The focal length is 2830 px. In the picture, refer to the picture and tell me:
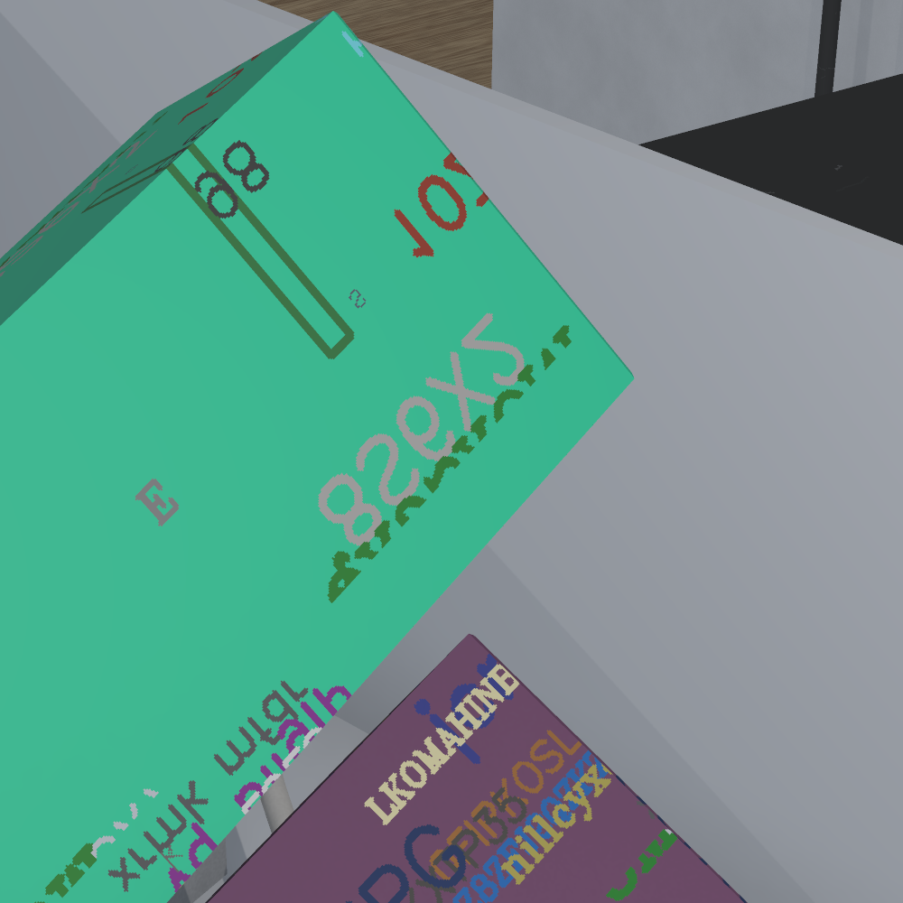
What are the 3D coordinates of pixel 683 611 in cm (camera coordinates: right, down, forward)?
(4.5, 3.1, 55.0)

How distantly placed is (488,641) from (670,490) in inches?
2.83

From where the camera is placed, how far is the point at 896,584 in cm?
51.1

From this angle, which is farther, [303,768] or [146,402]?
[303,768]

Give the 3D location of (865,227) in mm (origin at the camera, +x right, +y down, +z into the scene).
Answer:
(123, -67, 841)

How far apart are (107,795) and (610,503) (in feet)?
0.593

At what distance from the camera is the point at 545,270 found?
1.440ft

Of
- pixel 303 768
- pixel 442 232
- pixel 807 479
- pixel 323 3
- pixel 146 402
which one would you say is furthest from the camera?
pixel 323 3

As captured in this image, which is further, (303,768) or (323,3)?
(323,3)

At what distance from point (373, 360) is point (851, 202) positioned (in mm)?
456

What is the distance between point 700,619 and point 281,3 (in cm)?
247.3

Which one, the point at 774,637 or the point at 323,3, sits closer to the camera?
the point at 774,637

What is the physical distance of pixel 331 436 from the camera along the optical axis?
1.368ft

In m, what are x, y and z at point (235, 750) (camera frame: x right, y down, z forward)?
(-0.031, 0.043, 0.403)

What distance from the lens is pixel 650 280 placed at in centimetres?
51.9

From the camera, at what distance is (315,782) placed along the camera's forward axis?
2.035 feet

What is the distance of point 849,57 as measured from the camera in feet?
5.781

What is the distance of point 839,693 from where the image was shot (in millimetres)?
532

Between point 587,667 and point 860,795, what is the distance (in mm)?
66

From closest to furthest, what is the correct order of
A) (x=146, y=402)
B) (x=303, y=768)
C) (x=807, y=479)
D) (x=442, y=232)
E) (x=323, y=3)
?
1. (x=146, y=402)
2. (x=442, y=232)
3. (x=807, y=479)
4. (x=303, y=768)
5. (x=323, y=3)

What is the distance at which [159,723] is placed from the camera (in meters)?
0.398

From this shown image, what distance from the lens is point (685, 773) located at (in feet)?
1.870

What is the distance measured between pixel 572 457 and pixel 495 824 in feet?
0.497
